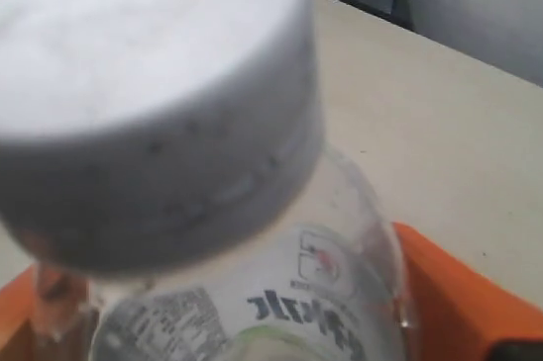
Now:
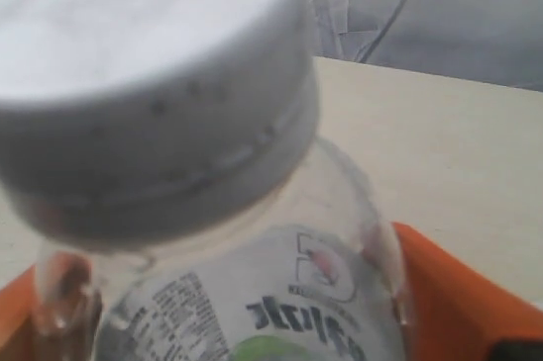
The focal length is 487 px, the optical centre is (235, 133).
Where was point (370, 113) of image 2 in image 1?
out of view
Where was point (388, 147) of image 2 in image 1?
out of view
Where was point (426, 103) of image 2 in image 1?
out of view
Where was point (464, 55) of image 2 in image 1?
out of view
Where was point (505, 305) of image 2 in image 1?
on the gripper
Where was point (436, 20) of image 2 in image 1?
out of view
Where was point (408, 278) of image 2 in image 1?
on the gripper
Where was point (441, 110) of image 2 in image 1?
out of view
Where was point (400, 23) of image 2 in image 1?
out of view
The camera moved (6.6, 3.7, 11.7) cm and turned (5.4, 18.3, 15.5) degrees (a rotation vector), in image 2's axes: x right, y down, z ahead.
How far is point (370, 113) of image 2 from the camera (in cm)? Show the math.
Same point in image 1: out of view, so can't triangulate
Depth by eye ≈ 45.1 cm
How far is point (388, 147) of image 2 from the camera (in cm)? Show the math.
Same point in image 1: out of view, so can't triangulate
Depth by eye ≈ 40.8 cm
